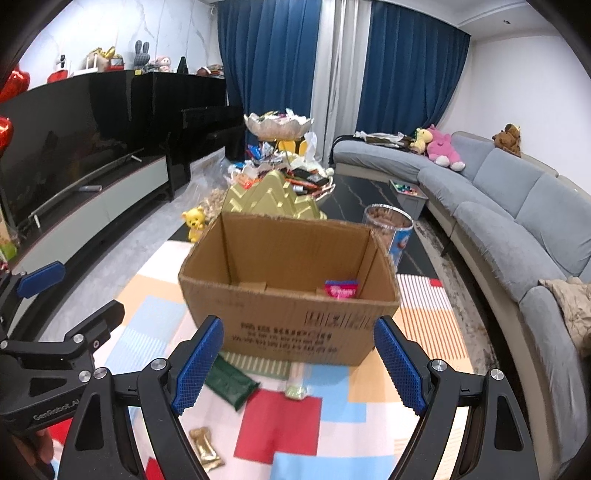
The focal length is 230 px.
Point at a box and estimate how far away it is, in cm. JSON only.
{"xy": [257, 272], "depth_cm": 38.9}
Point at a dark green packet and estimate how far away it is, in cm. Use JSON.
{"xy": [226, 380], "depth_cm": 25.8}
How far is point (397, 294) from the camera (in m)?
0.220
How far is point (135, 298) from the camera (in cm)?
35.6
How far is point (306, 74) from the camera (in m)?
1.927
